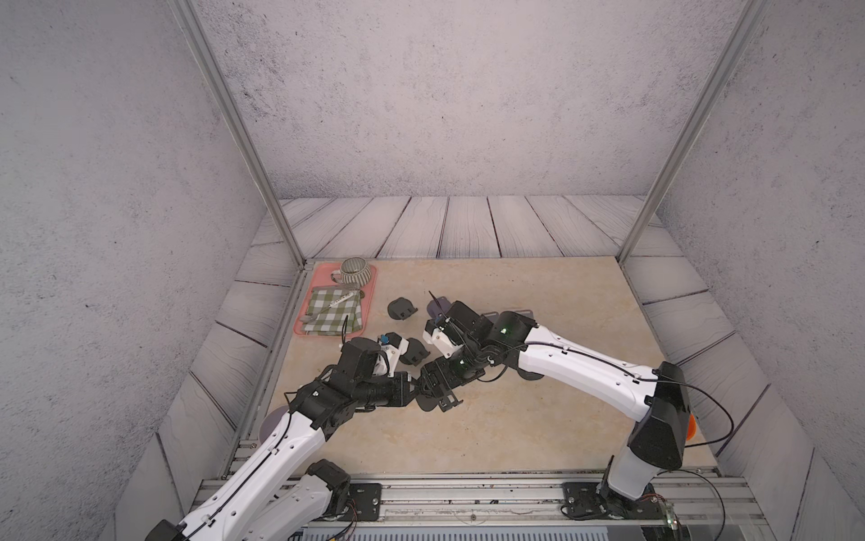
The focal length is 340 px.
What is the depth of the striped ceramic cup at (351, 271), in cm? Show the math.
Opposite edges: (331, 271), (371, 271)
Real size ≈ 13.0 cm
Apparent size = 371 - 331 = 40 px
Depth = focal length × real size / apparent size = 340 × 13.0 / 40 = 110.5 cm
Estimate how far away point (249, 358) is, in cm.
95.6
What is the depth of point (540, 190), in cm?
106.8
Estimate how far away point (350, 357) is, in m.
0.580
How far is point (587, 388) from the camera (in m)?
0.487
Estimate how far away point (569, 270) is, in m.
1.207
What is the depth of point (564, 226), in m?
1.177
